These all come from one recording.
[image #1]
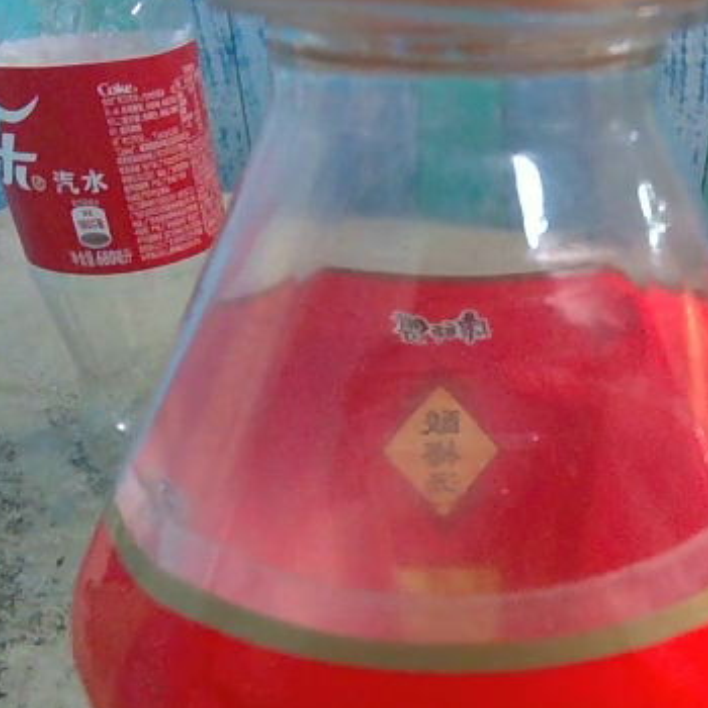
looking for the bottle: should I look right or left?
left
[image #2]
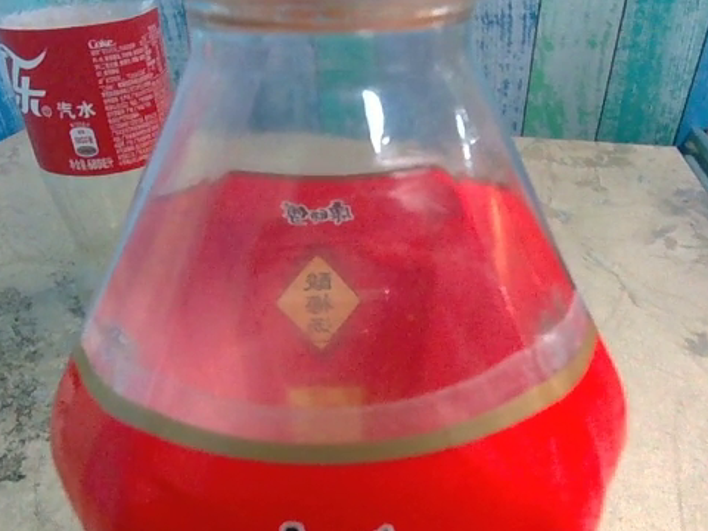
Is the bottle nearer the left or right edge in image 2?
left
